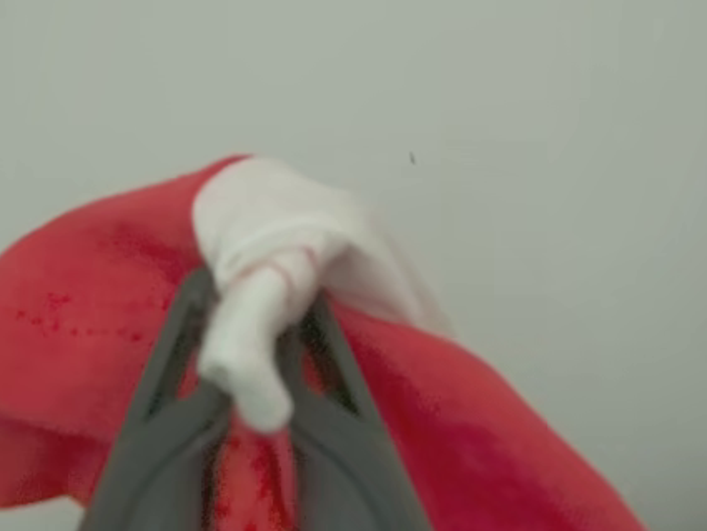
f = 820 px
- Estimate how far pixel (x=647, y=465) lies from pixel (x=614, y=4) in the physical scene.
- 348 millimeters
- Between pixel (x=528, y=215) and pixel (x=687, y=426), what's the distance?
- 220 millimeters
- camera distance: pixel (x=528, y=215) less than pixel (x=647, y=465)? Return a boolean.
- True
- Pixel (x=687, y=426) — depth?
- 666 millimeters
